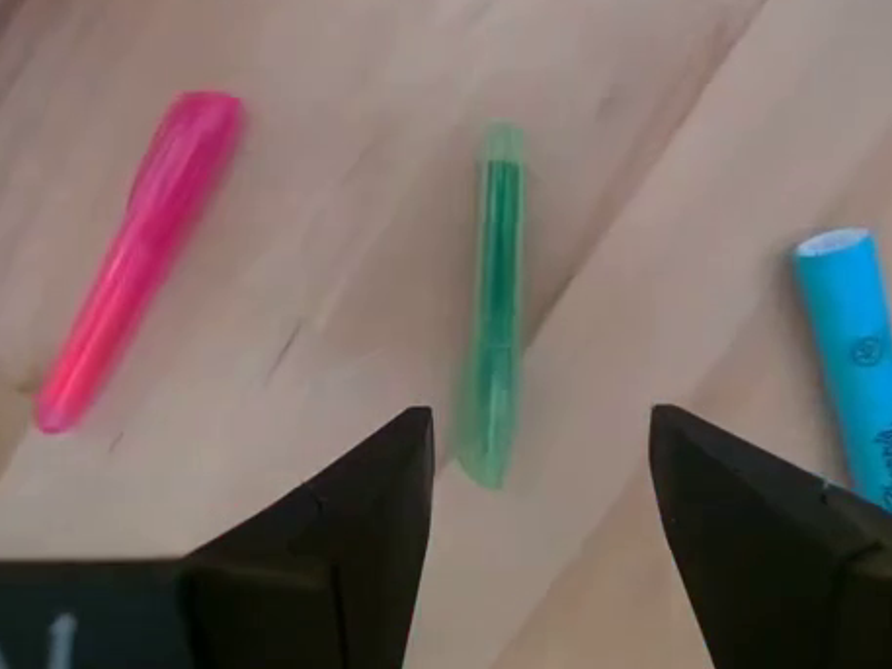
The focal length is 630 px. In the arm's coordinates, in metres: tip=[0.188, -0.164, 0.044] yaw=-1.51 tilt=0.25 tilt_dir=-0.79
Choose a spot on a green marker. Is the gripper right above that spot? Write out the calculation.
Green marker: pixel (498, 299)
Where the gripper would land: (489, 365)
Gap right in the image ≈ 0.002 m
Gap up in the image ≈ 0.018 m
Image right, in the arm's axes = (cos(yaw), sin(yaw)) = (cos(-1.51), sin(-1.51)) = (0.061, -0.998)
Image up, in the arm's axes = (-sin(yaw), cos(yaw)) = (0.998, 0.061)
Move = gap right × image right + gap up × image up = 0.002 × (0.061, -0.998) + 0.018 × (0.998, 0.061) = (0.018, -0.001) m
New position = tip + move = (0.188, -0.164) + (0.018, -0.001) = (0.206, -0.165) m
Distance to move = √(0.018² + (-0.001)²) = 0.018 m
Lined up (within 0.02 m)? 0.018 < 0.02, so yes
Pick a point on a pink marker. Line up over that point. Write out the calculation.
Pink marker: pixel (137, 256)
Where the gripper would land: (489, 365)
Gap right in the image ≈ -0.081 m
Gap up in the image ≈ 0.029 m
Image right, in the arm's axes = (cos(yaw), sin(yaw)) = (cos(-1.51), sin(-1.51)) = (0.061, -0.998)
Image up, in the arm's axes = (-sin(yaw), cos(yaw)) = (0.998, 0.061)
Move = gap right × image right + gap up × image up = -0.081 × (0.061, -0.998) + 0.029 × (0.998, 0.061) = (0.024, 0.083) m
New position = tip + move = (0.188, -0.164) + (0.024, 0.083) = (0.212, -0.081) m
Distance to move = √(0.024² + 0.083²) = 0.086 m
Lined up to begin with (within 0.02 m)? 0.086 ≥ 0.02, so no
